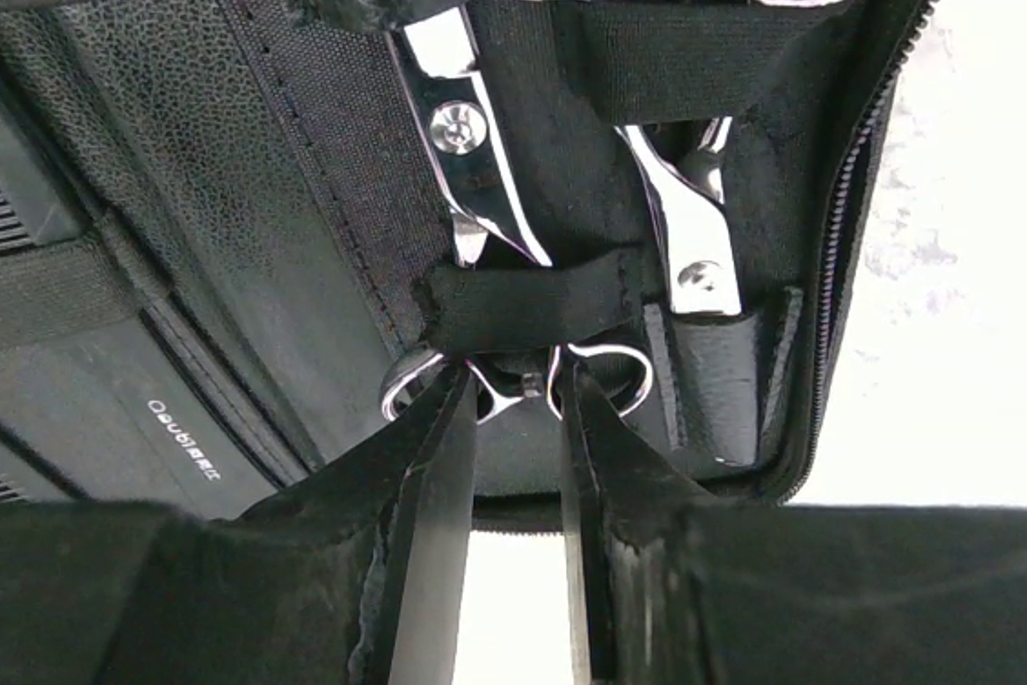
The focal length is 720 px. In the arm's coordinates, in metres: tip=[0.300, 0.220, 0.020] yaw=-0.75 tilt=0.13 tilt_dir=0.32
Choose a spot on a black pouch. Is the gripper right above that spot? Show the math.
Black pouch: at (184, 10)
Spot straight below the gripper: (518, 369)
Offset right in the image ≈ -0.042 m
Offset up in the image ≈ 0.077 m
Image right, in the arm's axes = (cos(yaw), sin(yaw)) = (cos(-0.75), sin(-0.75)) = (0.732, -0.682)
Image up, in the arm's axes = (-sin(yaw), cos(yaw)) = (0.682, 0.732)
Move = offset right × image right + offset up × image up = -0.042 × (0.732, -0.682) + 0.077 × (0.682, 0.732) = (0.022, 0.085) m
Goal = tip + move = (0.300, 0.220) + (0.022, 0.085) = (0.322, 0.305) m
Distance to move = √(0.022² + 0.085²) = 0.088 m
Lined up (within 0.02 m)? 0.088 ≥ 0.02, so no
